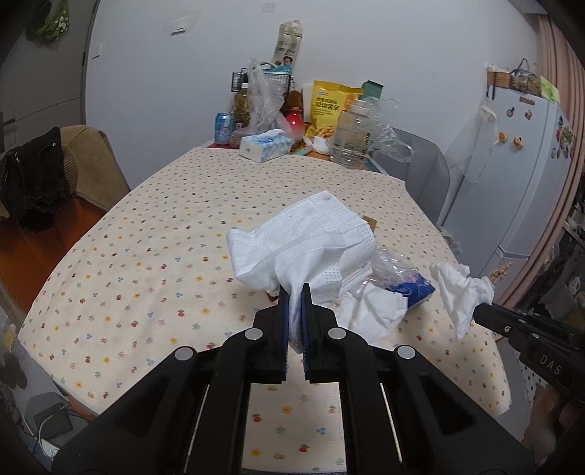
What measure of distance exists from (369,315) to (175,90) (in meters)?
1.332

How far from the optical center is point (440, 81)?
0.811 metres

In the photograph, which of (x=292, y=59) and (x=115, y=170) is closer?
(x=115, y=170)

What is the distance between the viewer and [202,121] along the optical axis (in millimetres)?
1031

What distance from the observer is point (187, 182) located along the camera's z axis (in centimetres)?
44.7

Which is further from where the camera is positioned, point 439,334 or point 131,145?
point 131,145

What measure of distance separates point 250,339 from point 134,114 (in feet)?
4.987

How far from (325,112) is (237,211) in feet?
2.171

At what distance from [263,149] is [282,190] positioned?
17.8 centimetres

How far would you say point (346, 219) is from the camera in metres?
0.157

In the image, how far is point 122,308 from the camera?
18.6cm

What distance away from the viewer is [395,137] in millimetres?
664

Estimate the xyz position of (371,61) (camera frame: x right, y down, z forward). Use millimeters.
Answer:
(391, -857, 820)

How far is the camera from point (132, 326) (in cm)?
17.4

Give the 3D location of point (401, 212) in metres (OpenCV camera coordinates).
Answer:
(0.256, -0.050, 0.485)

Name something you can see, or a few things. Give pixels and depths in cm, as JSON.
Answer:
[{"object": "white face mask", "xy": [303, 240], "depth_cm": 13.9}]

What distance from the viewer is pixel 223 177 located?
48.5 centimetres

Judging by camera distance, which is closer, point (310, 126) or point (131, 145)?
point (310, 126)
